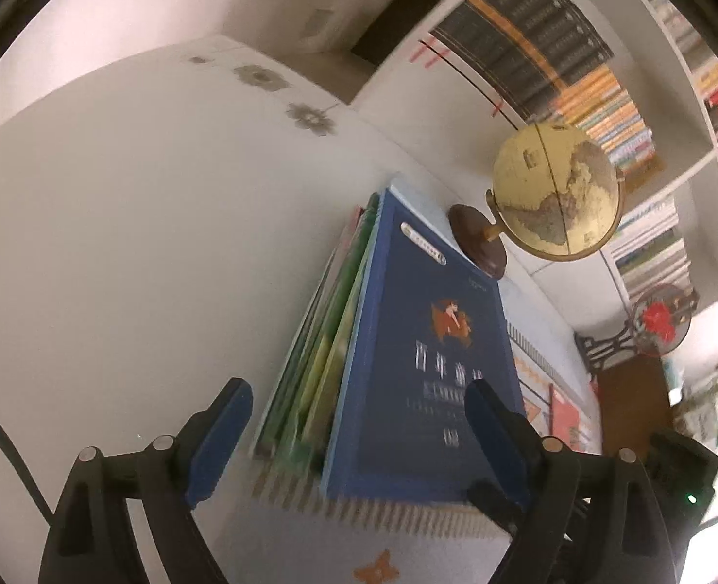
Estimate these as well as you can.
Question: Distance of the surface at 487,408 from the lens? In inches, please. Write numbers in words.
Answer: Three inches.

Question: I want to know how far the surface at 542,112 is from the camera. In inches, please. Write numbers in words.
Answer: Fourteen inches.

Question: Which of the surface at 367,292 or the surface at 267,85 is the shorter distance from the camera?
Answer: The surface at 367,292.

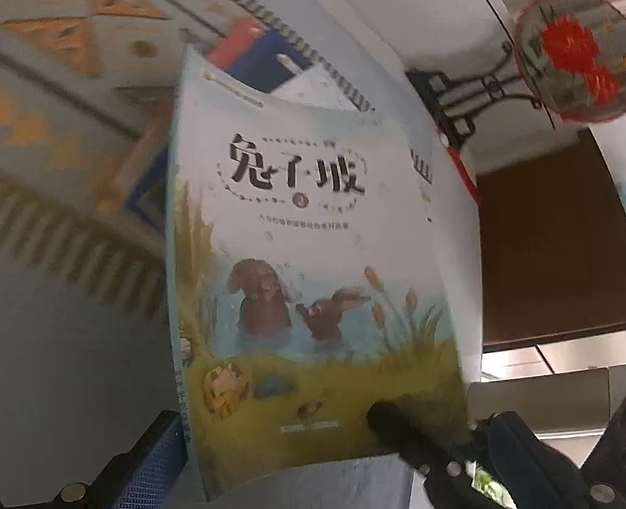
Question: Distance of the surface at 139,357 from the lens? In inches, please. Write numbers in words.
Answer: Six inches.

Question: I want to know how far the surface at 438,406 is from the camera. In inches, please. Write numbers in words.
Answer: Seven inches.

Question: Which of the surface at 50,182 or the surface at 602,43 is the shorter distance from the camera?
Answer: The surface at 50,182.

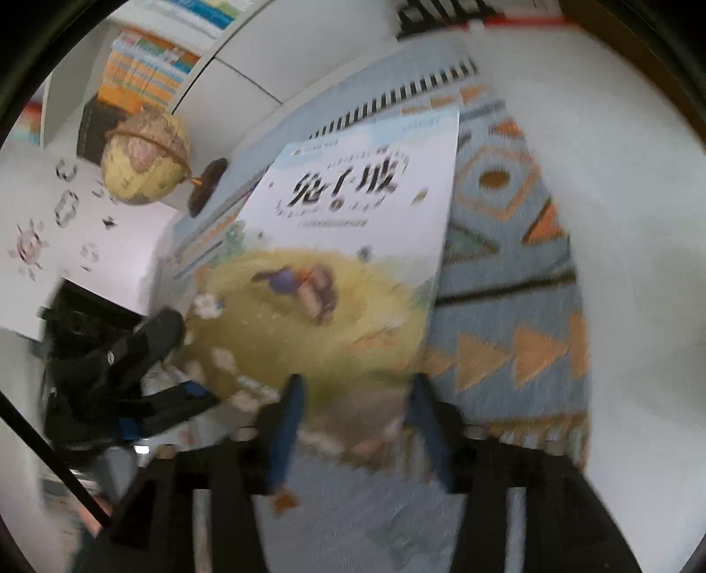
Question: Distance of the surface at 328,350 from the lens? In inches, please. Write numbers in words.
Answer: Five inches.

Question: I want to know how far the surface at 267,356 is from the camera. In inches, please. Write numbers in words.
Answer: Six inches.

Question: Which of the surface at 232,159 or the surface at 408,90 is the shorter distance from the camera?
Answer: The surface at 408,90.

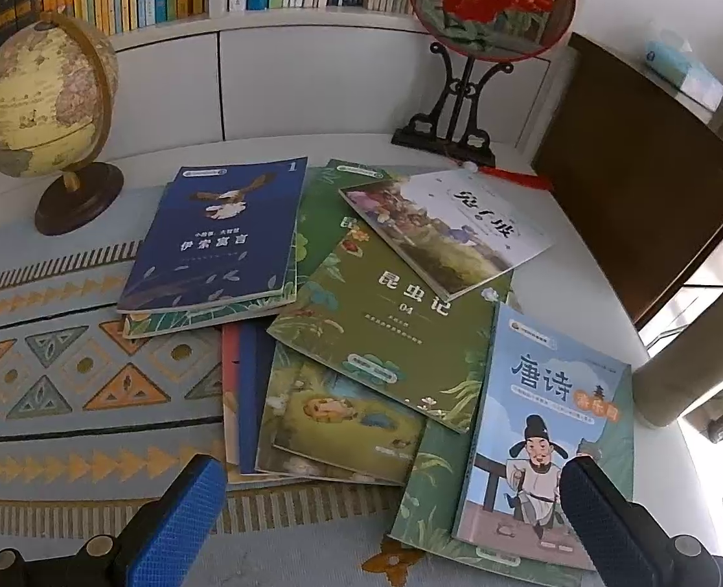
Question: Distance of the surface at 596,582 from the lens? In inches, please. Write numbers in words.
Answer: Eight inches.

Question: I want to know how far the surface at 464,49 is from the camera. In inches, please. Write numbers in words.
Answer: Seventeen inches.

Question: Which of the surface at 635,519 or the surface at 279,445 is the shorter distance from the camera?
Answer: The surface at 635,519.

